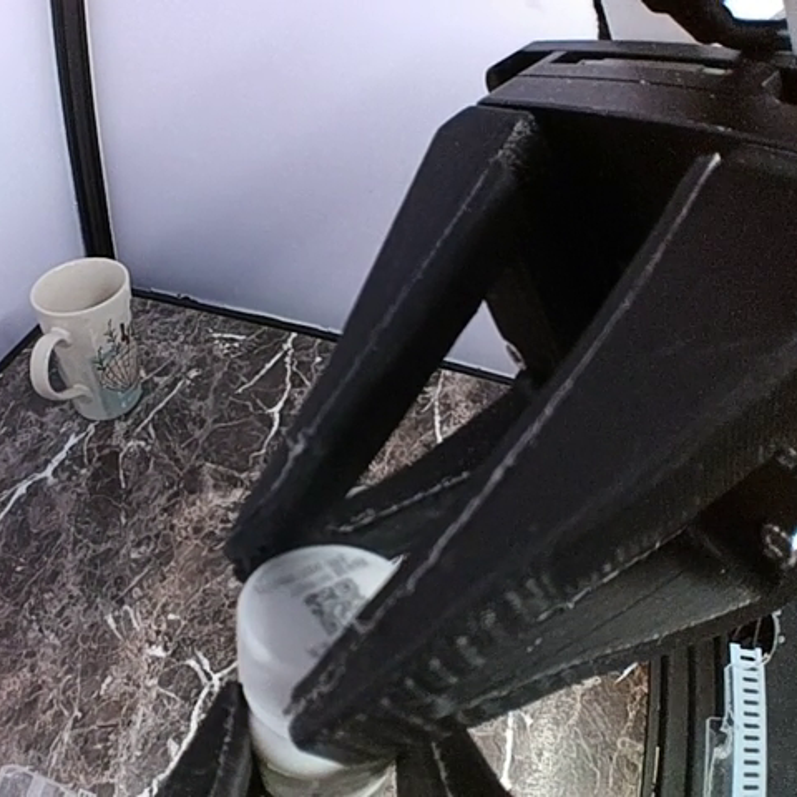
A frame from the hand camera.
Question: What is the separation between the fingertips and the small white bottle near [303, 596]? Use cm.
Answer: 3 centimetres

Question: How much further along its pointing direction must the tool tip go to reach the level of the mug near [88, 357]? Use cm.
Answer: 39 centimetres

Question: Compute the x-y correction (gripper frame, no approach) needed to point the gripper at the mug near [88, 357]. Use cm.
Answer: left by 21 centimetres / down by 7 centimetres

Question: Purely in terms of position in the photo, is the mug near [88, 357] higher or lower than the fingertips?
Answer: higher

